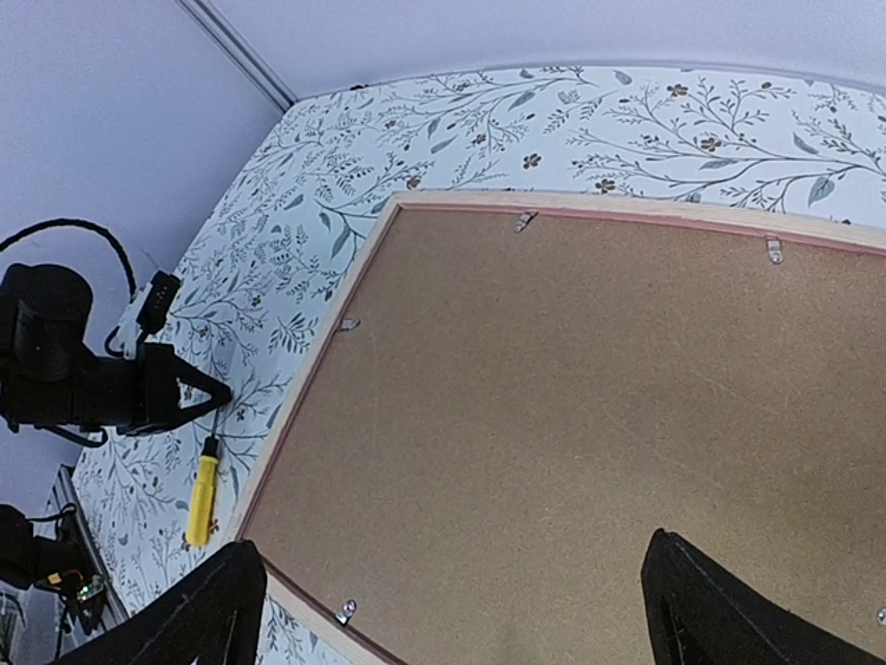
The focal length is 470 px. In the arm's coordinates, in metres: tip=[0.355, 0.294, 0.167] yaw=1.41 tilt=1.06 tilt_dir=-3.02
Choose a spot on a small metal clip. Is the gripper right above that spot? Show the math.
Small metal clip: pixel (528, 215)
Going straight down, the gripper lands at: (585, 575)
Offset right in the picture ≈ -0.004 m
Offset up in the picture ≈ 0.234 m
Picture right, in the arm's axes = (cos(yaw), sin(yaw)) = (cos(1.41), sin(1.41)) = (0.160, 0.987)
Picture up, in the arm's axes = (-sin(yaw), cos(yaw)) = (-0.987, 0.160)
Move = offset right × picture right + offset up × picture up = -0.004 × (0.160, 0.987) + 0.234 × (-0.987, 0.160) = (-0.232, 0.033) m
Target = tip + move = (0.355, 0.294) + (-0.232, 0.033) = (0.123, 0.327) m
Distance to move = √((-0.232)² + 0.033²) = 0.234 m
Lined up (within 0.02 m)? 0.234 ≥ 0.02, so no
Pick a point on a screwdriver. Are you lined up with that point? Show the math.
Screwdriver: pixel (204, 488)
Going straight down, the gripper lands at: (585, 575)
Offset right in the picture ≈ -0.311 m
Offset up in the picture ≈ 0.072 m
Picture right, in the arm's axes = (cos(yaw), sin(yaw)) = (cos(1.41), sin(1.41)) = (0.160, 0.987)
Picture up, in the arm's axes = (-sin(yaw), cos(yaw)) = (-0.987, 0.160)
Move = offset right × picture right + offset up × picture up = -0.311 × (0.160, 0.987) + 0.072 × (-0.987, 0.160) = (-0.121, -0.295) m
Target = tip + move = (0.355, 0.294) + (-0.121, -0.295) = (0.234, -0.001) m
Distance to move = √((-0.121)² + (-0.295)²) = 0.319 m
Lined up (within 0.02 m)? 0.319 ≥ 0.02, so no
